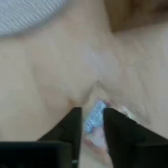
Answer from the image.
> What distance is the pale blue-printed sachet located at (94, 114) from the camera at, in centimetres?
16.1
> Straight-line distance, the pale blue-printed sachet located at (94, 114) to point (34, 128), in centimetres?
6.3
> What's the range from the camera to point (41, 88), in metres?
0.152
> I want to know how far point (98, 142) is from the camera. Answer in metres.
0.161
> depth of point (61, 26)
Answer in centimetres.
15.8
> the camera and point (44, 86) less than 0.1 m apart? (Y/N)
N
